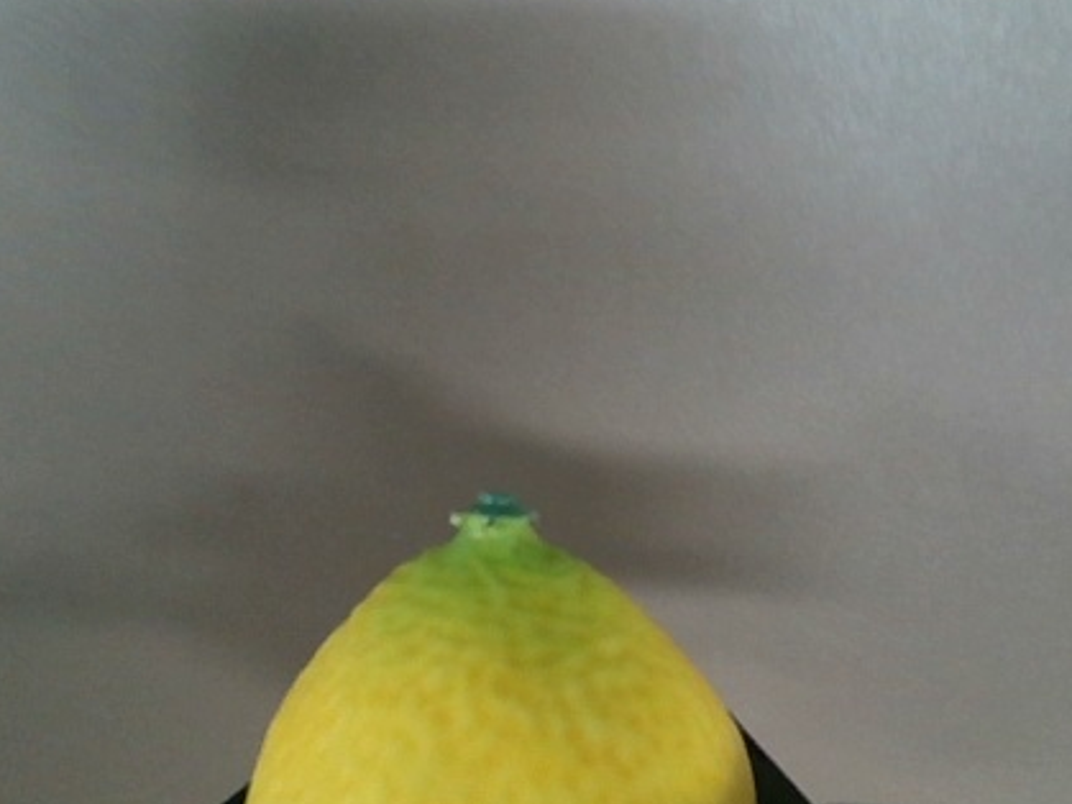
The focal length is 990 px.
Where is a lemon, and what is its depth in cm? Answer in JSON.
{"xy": [502, 792], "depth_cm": 8.6}
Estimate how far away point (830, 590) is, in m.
0.215
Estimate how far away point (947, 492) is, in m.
0.207
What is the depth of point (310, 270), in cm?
19.7
